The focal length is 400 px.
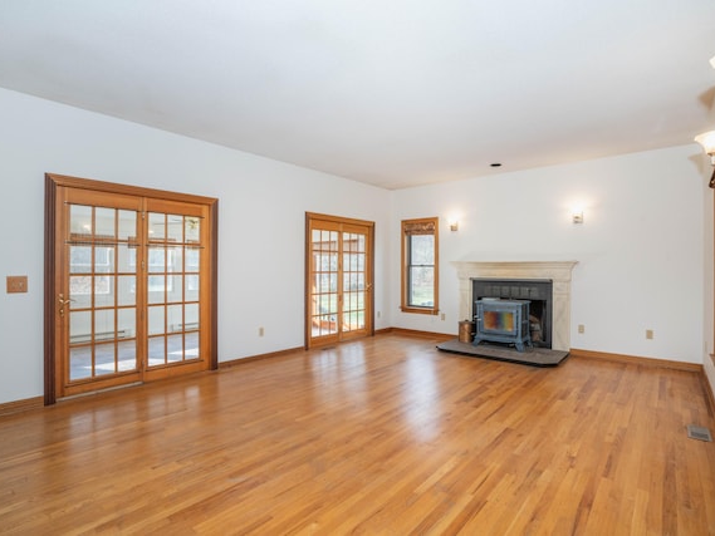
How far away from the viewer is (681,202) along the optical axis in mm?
4783

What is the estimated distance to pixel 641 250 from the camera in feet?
16.6

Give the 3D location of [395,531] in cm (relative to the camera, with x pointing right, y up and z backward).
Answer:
(18, -128, -192)

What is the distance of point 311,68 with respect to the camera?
3038 millimetres

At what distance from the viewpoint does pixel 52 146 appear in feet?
12.3

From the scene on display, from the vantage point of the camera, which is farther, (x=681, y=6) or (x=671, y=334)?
(x=671, y=334)

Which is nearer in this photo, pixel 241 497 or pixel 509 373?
pixel 241 497

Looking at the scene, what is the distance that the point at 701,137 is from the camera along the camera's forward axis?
282 cm

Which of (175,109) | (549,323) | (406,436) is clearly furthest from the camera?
(549,323)

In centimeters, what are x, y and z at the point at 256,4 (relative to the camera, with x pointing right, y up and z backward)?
(-58, 153, -231)

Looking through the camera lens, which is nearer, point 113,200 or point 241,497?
point 241,497

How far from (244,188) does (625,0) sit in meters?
4.37

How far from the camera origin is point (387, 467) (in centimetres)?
253

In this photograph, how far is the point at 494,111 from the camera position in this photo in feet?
12.5

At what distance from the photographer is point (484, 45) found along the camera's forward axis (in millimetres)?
2709

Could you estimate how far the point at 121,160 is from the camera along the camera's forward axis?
4187 millimetres

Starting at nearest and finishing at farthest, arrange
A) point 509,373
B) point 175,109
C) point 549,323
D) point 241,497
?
1. point 241,497
2. point 175,109
3. point 509,373
4. point 549,323

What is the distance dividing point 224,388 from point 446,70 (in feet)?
12.2

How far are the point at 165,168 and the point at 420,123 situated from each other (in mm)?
2905

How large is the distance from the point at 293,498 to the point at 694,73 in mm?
4230

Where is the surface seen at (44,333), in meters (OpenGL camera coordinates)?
(-2.89, -0.60, -3.71)

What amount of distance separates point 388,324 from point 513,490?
545cm

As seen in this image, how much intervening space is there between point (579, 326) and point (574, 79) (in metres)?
3.65
